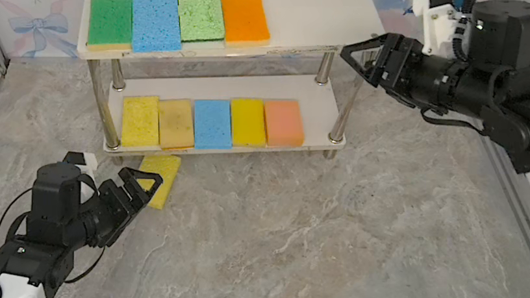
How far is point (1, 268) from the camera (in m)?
0.561
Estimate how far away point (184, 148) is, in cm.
98.5
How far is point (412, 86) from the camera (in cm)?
57.2
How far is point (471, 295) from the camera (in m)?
0.870
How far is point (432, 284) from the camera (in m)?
0.880
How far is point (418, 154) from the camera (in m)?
1.061
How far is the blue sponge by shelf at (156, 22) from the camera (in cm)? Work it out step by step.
Physical size ≈ 7.7 cm
Opposite edges: (132, 23), (180, 20)
Size in pixels = √((180 - 132)² + (23 - 20)²) = 48 px
Focal length ≈ 490 px
Distance = focal length · physical size / size in pixels = 490 · 7.7 / 48 = 78.6 cm
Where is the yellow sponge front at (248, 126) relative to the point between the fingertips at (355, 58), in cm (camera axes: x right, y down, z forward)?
-11.7, 10.3, 33.8
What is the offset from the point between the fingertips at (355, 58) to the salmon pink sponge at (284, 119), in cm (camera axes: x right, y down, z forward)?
-4.1, 8.9, 34.8
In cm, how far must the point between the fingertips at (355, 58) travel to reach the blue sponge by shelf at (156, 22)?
31.5
